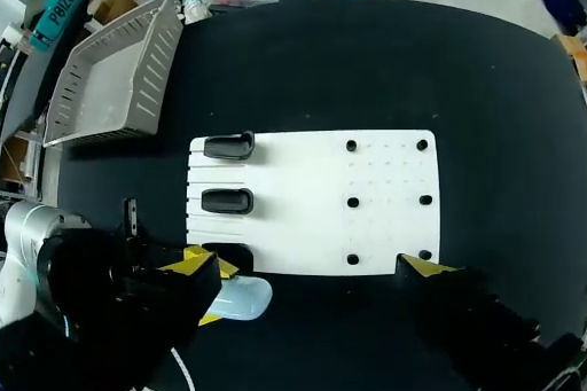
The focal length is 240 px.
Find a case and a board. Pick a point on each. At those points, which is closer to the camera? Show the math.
Case: at (240, 298), depth ≈ 13.5 cm
Board: at (314, 202), depth ≈ 25.8 cm
Comparison: 13.5 < 25.8
Closer: case
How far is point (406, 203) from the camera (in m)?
0.24
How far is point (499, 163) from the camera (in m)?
0.24
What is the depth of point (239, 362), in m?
0.24
